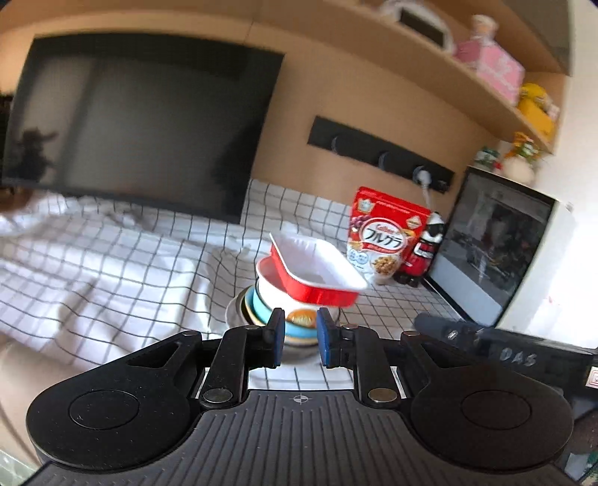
Which is further into the scene, the spot at (x=183, y=313) or the spot at (x=455, y=81)? Answer: the spot at (x=455, y=81)
Which is further into the scene, the spot at (x=361, y=200) or the spot at (x=342, y=276)? Answer: the spot at (x=361, y=200)
Which is further into the scene, the spot at (x=263, y=188) or the spot at (x=403, y=470)? Answer: the spot at (x=263, y=188)
Need depth of the spot at (x=273, y=209) from the camera. Answer: about 30.9 inches
Distance between the spot at (x=183, y=313) and the spot at (x=361, y=200) please Answer: about 20.3 inches
Calculate the distance from the spot at (x=403, y=470) to the spot at (x=273, y=209). Answer: about 30.2 inches
Report the point-to-point distance between the spot at (x=342, y=276) and the spot at (x=263, y=188). Answer: about 18.3 inches
